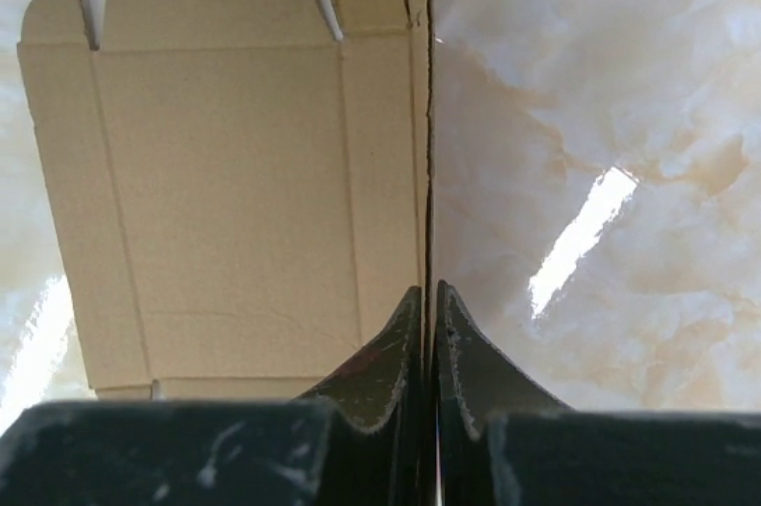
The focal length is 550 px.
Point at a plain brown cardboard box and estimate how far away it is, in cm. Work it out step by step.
Pixel: (234, 155)
Edge pixels: (49, 197), (426, 115)
Span in the image = sqrt((426 - 49)**2 + (197 - 115)**2) = 386 px
Actual span ~ 14.0 cm
Depth = focal length * actual span / span in the image = 550 * 14.0 / 386 = 19.9 cm
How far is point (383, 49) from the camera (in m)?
0.178
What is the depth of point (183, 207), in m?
0.194
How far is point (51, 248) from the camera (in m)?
0.206
